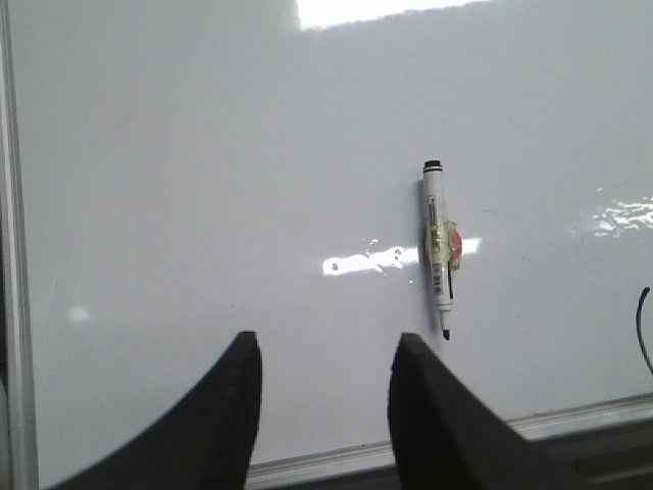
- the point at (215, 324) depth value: 39.1 cm
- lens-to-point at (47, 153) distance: 39.4 cm
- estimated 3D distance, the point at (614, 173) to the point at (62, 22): 46.4 cm
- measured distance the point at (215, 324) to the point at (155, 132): 15.9 cm
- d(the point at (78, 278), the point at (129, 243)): 4.5 cm
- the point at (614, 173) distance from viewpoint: 42.1 cm
